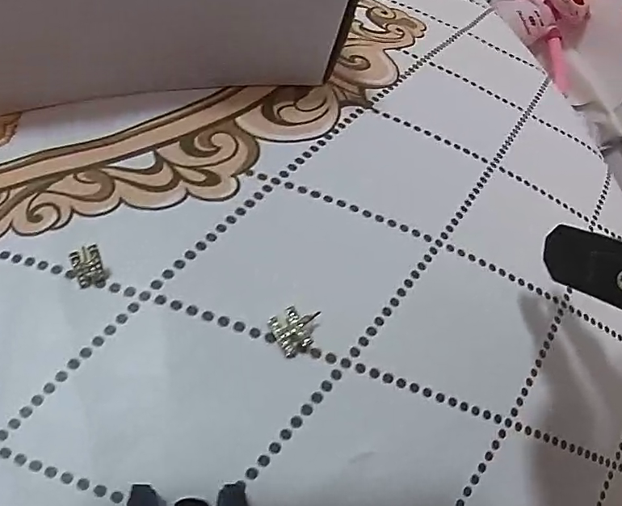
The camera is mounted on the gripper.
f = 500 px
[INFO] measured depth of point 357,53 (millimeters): 228
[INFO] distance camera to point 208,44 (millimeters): 170
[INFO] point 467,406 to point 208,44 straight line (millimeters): 152
